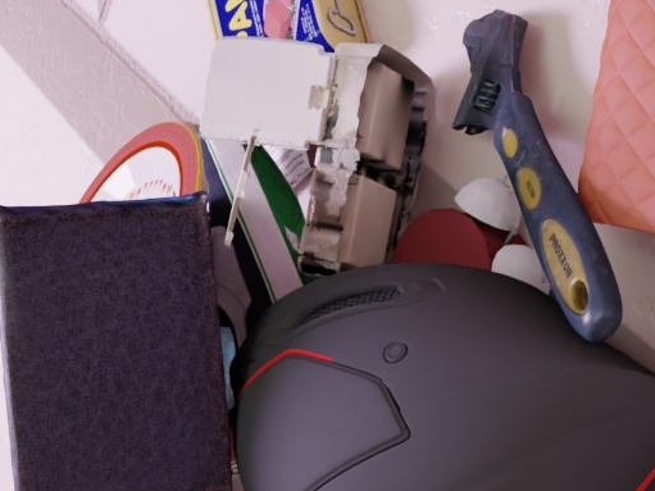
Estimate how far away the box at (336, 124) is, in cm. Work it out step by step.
Edges: (316, 46), (316, 276)
True size ≈ 13.5 cm
Size in pixels = 276 - 46 = 230 px
Focal length ≈ 1180 px
Depth = focal length × true size / size in pixels = 1180 × 13.5 / 230 = 69.3 cm
